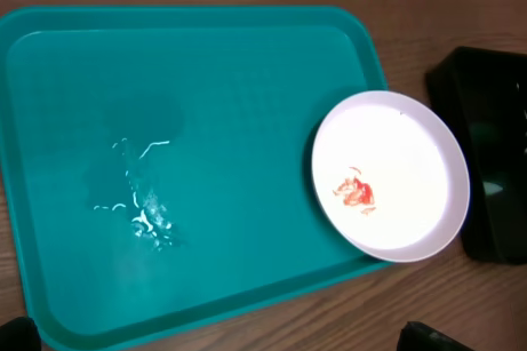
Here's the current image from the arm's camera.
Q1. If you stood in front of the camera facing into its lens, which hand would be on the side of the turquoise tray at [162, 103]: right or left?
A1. Right

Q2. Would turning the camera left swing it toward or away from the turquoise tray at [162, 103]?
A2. Toward

